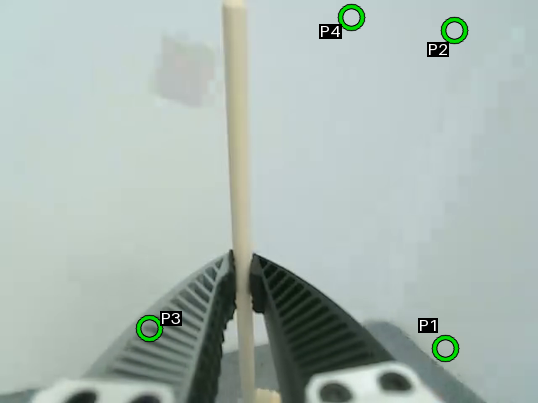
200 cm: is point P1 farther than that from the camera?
No.
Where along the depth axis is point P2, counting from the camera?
53.9 cm.
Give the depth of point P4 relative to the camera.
44.1 cm.
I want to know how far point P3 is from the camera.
9.2 cm.
